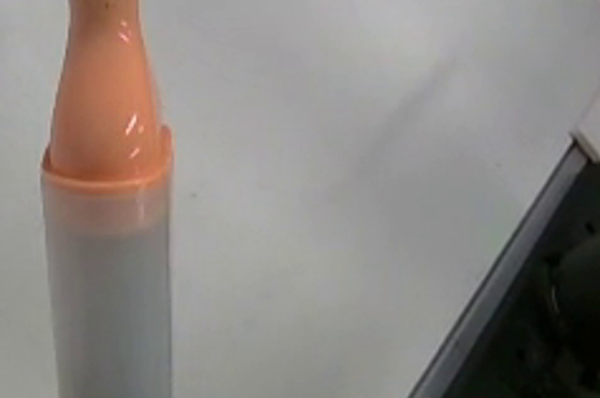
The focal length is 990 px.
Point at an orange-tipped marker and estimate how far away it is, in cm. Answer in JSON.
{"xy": [109, 159], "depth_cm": 10.4}
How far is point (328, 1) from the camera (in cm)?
43.7
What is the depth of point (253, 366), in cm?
34.2
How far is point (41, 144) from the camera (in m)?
0.326
